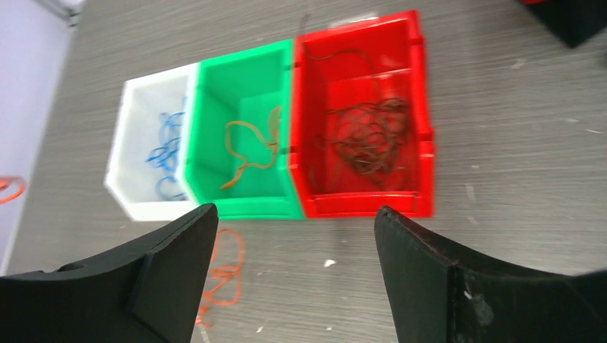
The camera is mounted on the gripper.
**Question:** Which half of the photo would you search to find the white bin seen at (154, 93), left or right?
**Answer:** left

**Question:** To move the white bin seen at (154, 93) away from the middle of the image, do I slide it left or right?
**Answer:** left

